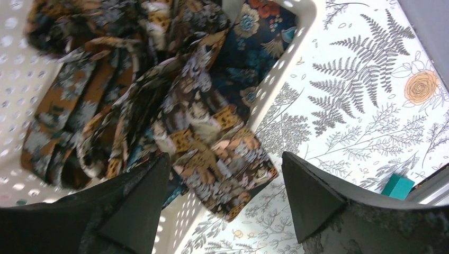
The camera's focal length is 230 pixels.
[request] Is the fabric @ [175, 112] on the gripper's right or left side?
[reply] Left.
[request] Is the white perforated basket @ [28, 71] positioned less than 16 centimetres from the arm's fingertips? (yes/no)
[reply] No.
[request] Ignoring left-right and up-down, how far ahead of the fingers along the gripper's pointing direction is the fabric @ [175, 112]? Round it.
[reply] 4 centimetres.
